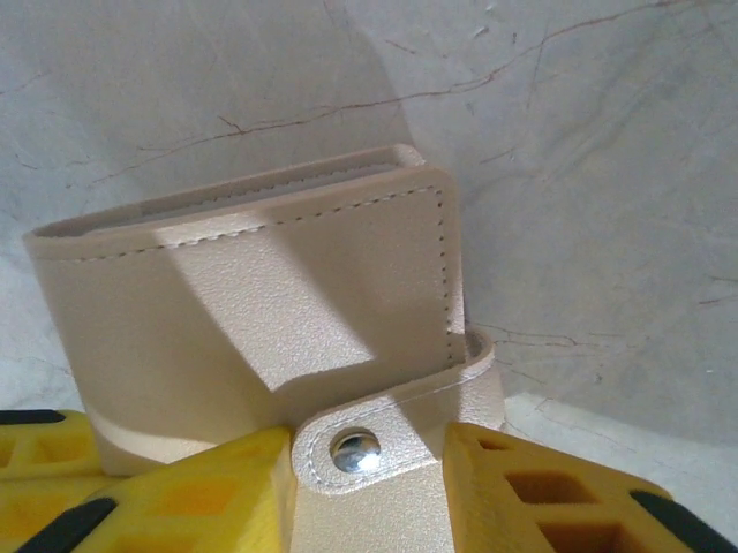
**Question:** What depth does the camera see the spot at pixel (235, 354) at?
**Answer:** Measured from the camera, the spot at pixel (235, 354) is 0.079 metres away.

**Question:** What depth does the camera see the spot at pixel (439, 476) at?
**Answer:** Measured from the camera, the spot at pixel (439, 476) is 0.095 metres away.

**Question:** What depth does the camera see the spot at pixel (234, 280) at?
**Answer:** Measured from the camera, the spot at pixel (234, 280) is 0.074 metres away.

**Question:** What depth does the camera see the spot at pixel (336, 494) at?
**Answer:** Measured from the camera, the spot at pixel (336, 494) is 0.087 metres away.

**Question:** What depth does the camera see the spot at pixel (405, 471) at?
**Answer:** Measured from the camera, the spot at pixel (405, 471) is 0.094 metres away.

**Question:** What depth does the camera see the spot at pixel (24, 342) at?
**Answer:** Measured from the camera, the spot at pixel (24, 342) is 0.200 metres away.

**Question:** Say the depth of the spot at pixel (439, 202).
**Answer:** Looking through the camera, the spot at pixel (439, 202) is about 0.076 metres away.

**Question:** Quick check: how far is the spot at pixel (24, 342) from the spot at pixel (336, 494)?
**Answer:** A straight line from the spot at pixel (24, 342) to the spot at pixel (336, 494) would be 0.185 metres long.

